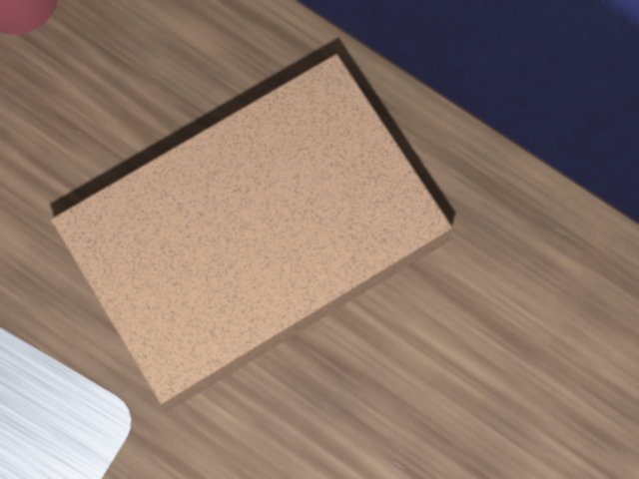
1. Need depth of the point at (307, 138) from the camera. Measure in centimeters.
80.5
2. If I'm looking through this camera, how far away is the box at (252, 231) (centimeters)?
79.2
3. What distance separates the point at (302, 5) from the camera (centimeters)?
85.7
